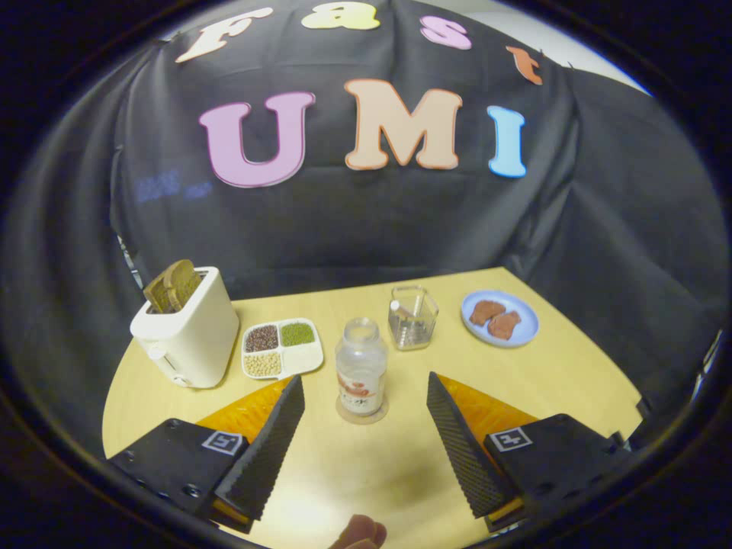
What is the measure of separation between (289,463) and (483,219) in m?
0.898

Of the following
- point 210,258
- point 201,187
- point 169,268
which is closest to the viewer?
point 169,268

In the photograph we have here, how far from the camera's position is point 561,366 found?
14.86 inches

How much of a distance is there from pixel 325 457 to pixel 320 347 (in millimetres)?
238

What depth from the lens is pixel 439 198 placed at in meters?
0.702

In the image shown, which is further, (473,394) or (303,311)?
(303,311)

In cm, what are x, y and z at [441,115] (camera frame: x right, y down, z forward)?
(20.9, -52.6, 55.2)

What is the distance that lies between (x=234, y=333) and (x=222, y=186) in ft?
1.414

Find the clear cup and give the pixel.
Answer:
(413, 316)

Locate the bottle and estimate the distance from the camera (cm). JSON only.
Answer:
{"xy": [361, 377], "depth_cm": 25.7}

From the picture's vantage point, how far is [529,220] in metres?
0.802

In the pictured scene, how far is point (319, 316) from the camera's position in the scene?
0.551m

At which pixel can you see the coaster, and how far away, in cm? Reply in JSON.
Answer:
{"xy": [361, 418], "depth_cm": 31.5}

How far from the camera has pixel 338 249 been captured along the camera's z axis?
72.7 cm

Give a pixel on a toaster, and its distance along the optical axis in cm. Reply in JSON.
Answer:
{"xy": [184, 327], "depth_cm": 28.0}

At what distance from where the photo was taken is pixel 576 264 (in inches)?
32.47

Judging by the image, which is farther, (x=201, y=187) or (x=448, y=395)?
(x=201, y=187)

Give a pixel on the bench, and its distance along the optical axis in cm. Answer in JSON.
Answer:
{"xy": [564, 374], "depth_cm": 35.5}

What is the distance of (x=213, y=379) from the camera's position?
0.331 meters

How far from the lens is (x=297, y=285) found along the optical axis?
76.7cm

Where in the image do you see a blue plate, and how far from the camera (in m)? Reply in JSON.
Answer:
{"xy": [526, 317], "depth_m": 0.510}

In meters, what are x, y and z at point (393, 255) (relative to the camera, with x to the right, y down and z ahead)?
(0.086, -0.067, 0.773)

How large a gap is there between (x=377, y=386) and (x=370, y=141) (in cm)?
62.9
